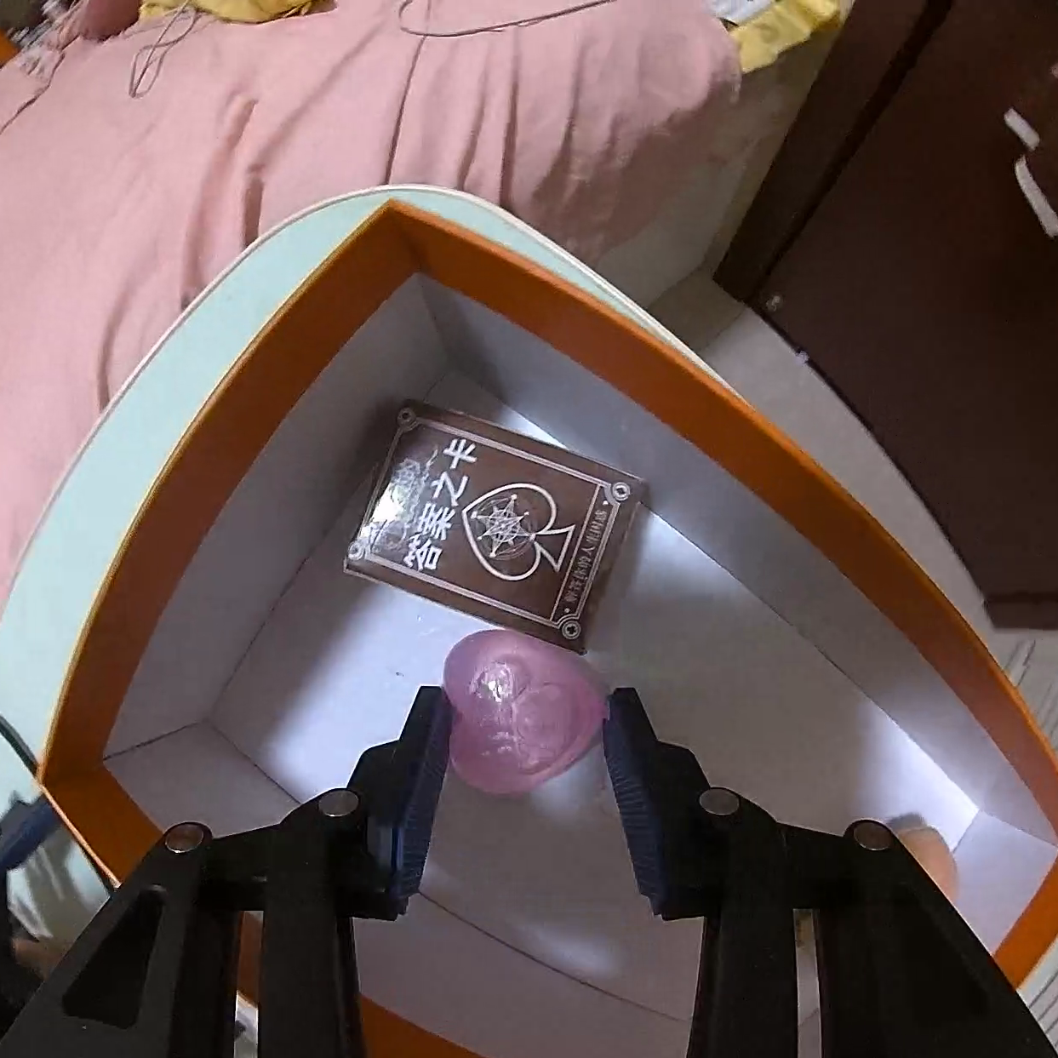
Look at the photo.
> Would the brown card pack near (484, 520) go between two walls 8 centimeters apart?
Yes
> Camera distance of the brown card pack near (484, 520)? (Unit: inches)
~4.4 inches
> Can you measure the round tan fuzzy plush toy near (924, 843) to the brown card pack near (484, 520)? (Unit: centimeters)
~17.5 centimeters
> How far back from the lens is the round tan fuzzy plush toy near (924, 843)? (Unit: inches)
~4.7 inches
